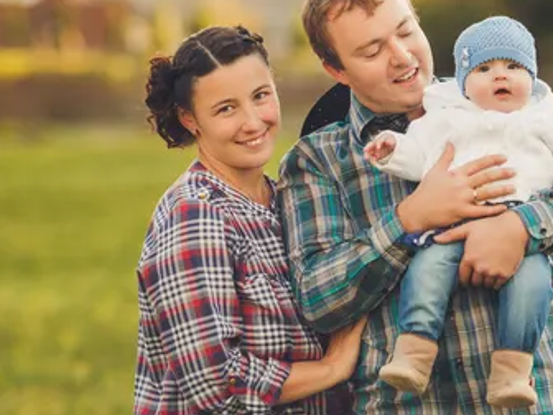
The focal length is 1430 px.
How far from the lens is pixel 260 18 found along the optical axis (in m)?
72.9

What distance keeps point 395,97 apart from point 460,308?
1.77 feet

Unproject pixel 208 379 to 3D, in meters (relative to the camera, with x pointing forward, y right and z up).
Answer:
(3.47, -0.17, -0.42)

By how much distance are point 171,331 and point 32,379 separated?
7085 millimetres

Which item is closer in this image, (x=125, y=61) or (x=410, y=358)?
(x=410, y=358)

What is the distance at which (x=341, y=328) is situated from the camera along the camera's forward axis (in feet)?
11.6

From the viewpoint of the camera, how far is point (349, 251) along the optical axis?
339cm

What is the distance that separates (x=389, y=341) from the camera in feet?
11.5

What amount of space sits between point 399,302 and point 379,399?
0.24 metres

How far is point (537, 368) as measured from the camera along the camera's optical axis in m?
3.40

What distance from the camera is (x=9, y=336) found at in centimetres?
1226

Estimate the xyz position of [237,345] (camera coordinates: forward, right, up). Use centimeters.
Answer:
(353, -10, -34)

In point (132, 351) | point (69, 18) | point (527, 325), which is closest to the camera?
point (527, 325)

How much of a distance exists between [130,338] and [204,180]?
8.46m

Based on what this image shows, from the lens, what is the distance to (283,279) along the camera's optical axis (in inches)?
141

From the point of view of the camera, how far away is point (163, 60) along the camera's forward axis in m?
3.71

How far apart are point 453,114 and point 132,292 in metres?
11.2

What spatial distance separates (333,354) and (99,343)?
843 centimetres

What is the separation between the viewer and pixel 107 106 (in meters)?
48.0

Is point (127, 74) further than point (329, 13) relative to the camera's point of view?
Yes

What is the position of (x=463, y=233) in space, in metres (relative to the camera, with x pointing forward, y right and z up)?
(3.31, 0.43, -0.06)

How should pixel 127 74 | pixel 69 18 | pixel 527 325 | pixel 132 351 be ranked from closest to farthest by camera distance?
pixel 527 325 → pixel 132 351 → pixel 127 74 → pixel 69 18
